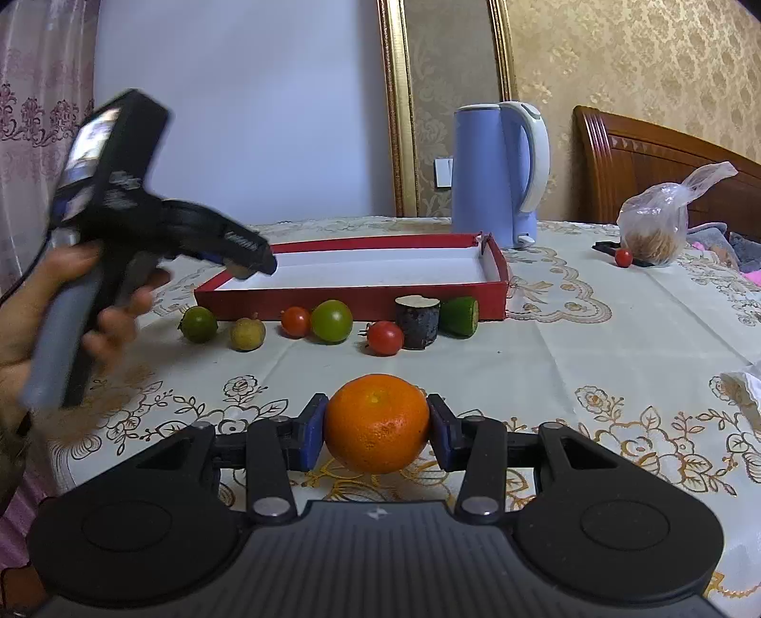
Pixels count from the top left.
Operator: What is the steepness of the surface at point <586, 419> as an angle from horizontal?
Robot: 0°
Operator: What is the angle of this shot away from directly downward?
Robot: 66°
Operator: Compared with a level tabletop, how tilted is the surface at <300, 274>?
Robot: 0°
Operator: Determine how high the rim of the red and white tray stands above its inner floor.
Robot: 3.2 centimetres
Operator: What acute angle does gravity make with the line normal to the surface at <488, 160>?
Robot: 84°
